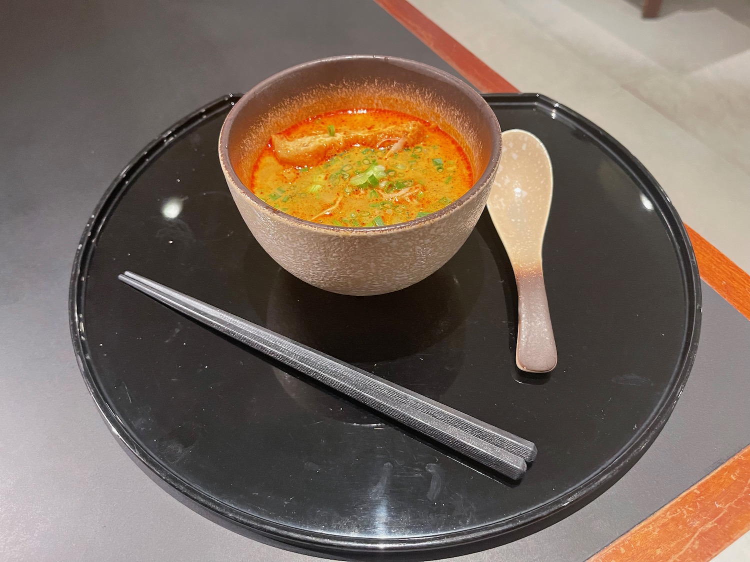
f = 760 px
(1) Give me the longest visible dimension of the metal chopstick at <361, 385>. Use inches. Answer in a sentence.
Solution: Lengthwise, the metal chopstick at <361, 385> comes in at around 7.7 inches.
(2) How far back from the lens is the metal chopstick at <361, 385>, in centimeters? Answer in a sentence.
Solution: Along the camera's viewing axis, the metal chopstick at <361, 385> is 33.4 centimeters out.
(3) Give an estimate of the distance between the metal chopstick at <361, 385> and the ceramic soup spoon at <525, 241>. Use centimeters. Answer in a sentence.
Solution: The metal chopstick at <361, 385> and the ceramic soup spoon at <525, 241> are 12.4 centimeters apart.
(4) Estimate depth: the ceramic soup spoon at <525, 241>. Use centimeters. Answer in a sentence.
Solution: The distance from the camera to the ceramic soup spoon at <525, 241> is 39.7 centimeters.
